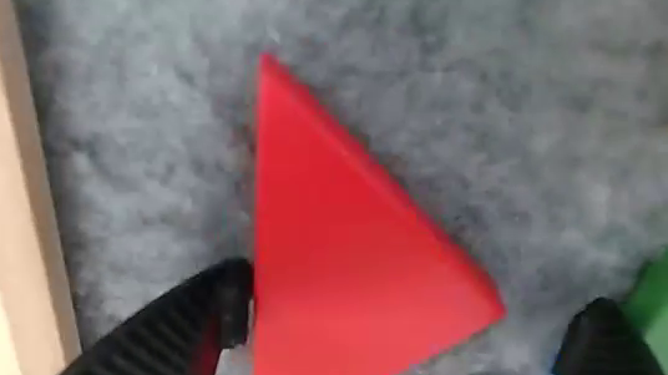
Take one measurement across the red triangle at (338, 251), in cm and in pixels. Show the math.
Actual span ≈ 4.1 cm
Edges: (255, 250), (464, 254)
Apparent span = sqrt((464 - 255)^2 + (254 - 250)^2) = 209 px
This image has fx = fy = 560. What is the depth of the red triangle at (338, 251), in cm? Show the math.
Depth = focal length * actual span / apparent span = 560 * 4.1 / 209 = 11.0 cm
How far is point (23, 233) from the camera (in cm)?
10.2
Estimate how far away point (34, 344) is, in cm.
11.7
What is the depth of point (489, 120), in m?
0.099
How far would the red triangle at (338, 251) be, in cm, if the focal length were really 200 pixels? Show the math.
Depth = focal length * actual span / apparent span = 200 * 4.1 / 209 = 3.9 cm
